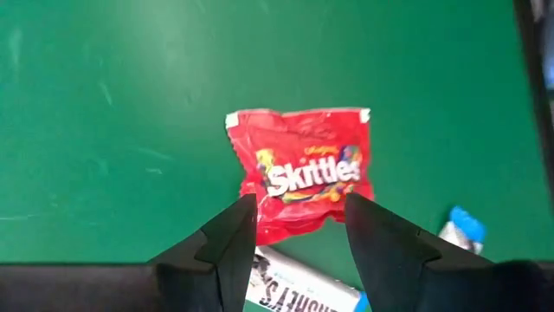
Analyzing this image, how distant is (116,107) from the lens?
0.136 meters

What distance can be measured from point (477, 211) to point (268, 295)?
15.7 centimetres

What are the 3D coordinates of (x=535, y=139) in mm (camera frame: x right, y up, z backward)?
(195, 15, -211)

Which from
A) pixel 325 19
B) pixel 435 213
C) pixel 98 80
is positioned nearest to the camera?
pixel 98 80

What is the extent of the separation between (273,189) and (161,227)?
0.060 metres

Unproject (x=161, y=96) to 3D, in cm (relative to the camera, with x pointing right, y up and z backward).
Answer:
(-5.9, 3.1, -14.1)

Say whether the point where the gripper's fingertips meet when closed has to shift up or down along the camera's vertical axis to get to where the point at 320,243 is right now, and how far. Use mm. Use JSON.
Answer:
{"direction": "down", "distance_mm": 30}

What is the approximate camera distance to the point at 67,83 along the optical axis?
0.130m

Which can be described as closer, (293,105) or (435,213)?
(293,105)

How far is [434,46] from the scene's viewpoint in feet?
0.607

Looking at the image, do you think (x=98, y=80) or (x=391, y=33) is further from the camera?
(x=391, y=33)

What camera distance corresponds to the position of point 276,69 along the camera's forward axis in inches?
6.17

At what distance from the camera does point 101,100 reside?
0.439ft

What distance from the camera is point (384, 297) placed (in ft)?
0.248

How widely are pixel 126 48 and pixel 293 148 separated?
0.096 metres

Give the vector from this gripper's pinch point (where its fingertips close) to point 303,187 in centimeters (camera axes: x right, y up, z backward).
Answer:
(0.2, 0.5, -2.9)

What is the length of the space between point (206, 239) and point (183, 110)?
9.3cm

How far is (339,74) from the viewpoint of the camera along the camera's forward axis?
167 millimetres

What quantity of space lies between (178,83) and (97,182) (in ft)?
0.204

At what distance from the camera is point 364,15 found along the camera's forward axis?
17.1 centimetres

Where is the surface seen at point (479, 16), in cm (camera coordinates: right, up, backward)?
(14.1, 10.0, -19.5)

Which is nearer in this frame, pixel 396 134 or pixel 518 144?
pixel 396 134

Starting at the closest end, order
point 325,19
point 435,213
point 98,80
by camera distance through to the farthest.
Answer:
point 98,80
point 325,19
point 435,213

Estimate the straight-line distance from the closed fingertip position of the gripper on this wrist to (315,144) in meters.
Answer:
0.047

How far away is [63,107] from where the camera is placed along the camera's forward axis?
13.0 centimetres

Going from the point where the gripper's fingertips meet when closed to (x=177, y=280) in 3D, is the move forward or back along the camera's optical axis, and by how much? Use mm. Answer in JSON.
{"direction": "back", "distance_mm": 70}

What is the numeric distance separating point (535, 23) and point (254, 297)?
0.276m
